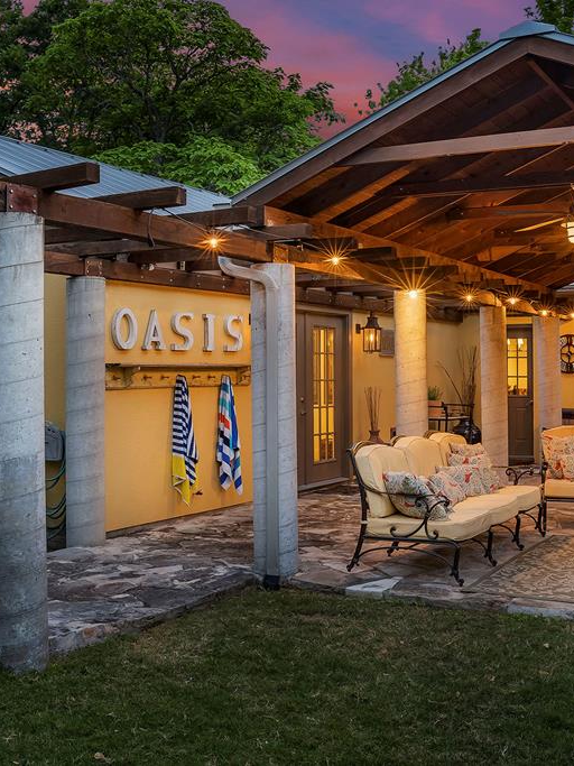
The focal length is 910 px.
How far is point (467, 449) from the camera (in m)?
8.430
